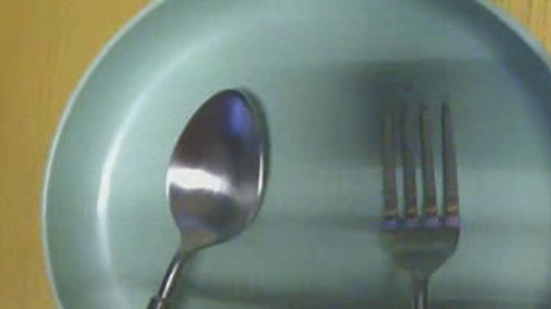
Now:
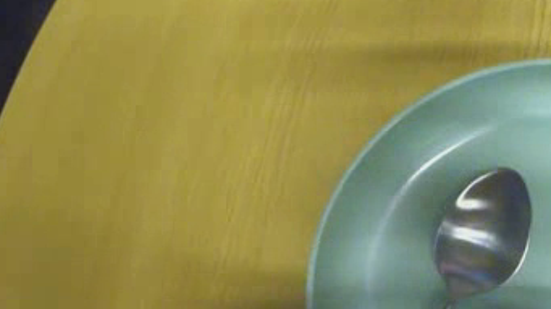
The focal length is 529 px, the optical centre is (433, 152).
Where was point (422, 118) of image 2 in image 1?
[148, 31]
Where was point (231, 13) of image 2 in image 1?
out of view
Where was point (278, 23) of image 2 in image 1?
out of view
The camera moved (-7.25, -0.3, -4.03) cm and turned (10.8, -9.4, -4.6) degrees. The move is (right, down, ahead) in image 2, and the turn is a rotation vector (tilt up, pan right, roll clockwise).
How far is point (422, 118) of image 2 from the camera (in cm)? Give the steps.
Same point in image 1: (148, 31)
Lens distortion: too large to triangulate
Depth ≈ 23.6 cm
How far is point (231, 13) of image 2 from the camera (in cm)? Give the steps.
Same point in image 1: out of view, so can't triangulate
Depth ≈ 33.2 cm
